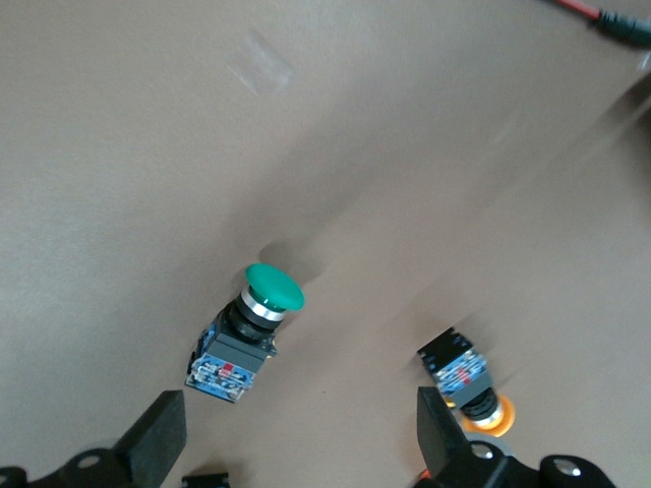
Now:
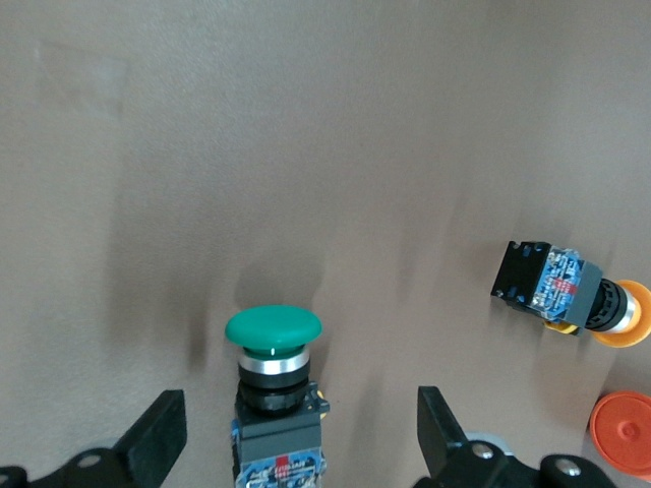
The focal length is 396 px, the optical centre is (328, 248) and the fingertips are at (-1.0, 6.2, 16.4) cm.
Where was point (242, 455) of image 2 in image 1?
[209, 348]
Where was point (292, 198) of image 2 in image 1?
[336, 214]
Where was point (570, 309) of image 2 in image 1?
[457, 392]
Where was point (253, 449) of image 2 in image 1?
[217, 349]
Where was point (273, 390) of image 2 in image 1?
[251, 323]
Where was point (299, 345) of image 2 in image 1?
[283, 307]
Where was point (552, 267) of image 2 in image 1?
[463, 361]
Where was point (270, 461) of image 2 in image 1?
[221, 362]
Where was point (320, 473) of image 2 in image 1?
[244, 389]
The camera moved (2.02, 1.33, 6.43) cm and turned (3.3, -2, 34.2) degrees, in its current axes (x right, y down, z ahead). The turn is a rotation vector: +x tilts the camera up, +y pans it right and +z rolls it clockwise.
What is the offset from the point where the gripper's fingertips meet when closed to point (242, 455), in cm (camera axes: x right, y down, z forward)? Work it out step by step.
Same point in image 1: (209, 348)
Lens distortion: small
Corrected for the turn = (209, 348) rotated by (-3.3, 2, -34.2) degrees = (305, 417)
Disparity in x = 305 - 242 = 63 px
Pixels from centre = 305 - 328 = -23 px
Depth = (focal length × move right - pixels from centre × move ahead) / disparity = (396 × 2.02 - (-23) × 6.43) / 63 = (799.92 - (-147.89)) / 63 = 947.81 / 63 = 15.0 cm
Right of the camera ≈ -3.3 cm
Down from the camera ≈ 8.0 cm
Offset = (right, down, depth) - fingertips = (-3.3, 8.0, 15.0) - (-1.0, 6.2, 16.4) = (-2.3, 1.8, -1.4) cm
Between the fingers? maybe
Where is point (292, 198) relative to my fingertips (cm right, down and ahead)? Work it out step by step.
Same point in image 1: (336, 214)
Lens distortion: small
Corrected for the turn = (336, 214) rotated by (-3.3, 2, -34.2) degrees = (335, 233)
Disparity in x = 335 - 292 = 43 px
Pixels from centre = 335 - 328 = 7 px
Depth = (focal length × move right - pixels from centre × move ahead) / disparity = (396 × 2.02 - 7 × 6.43) / 43 = (799.92 - 45.01) / 43 = 754.91 / 43 = 17.6 cm
Right of the camera = (x - centre x) × depth / focal length = (292 - 328) × 17.6 / 396 = -1.6 cm
Down from the camera = (y - centre y) × depth / focal length = (198 - 248) × 17.6 / 396 = -2.2 cm
Offset = (right, down, depth) - fingertips = (-1.6, -2.2, 17.6) - (-1.0, 6.2, 16.4) = (-0.6, -8.4, 1.2) cm
Between the fingers? no
